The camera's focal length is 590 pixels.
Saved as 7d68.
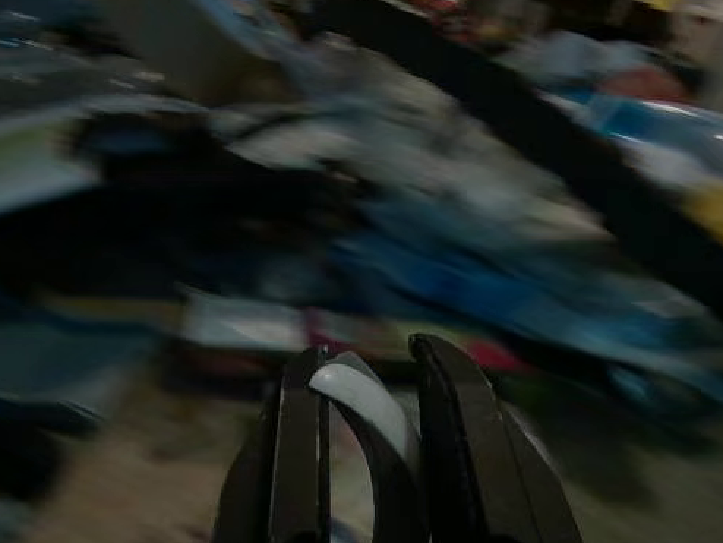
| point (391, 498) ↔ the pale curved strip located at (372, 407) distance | 13 millimeters. |
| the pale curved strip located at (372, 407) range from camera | 85 millimeters. |
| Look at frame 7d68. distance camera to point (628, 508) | 200 millimeters. |
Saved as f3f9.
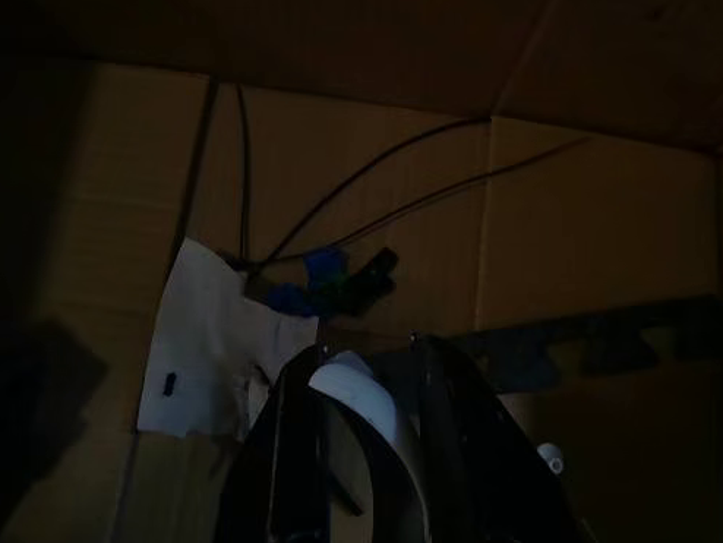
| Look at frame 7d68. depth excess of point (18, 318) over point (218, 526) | 129 millimeters. |
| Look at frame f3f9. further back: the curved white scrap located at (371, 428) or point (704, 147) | Point (704, 147). |
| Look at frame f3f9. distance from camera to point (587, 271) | 276 millimeters. |
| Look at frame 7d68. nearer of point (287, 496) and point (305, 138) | Point (287, 496). |
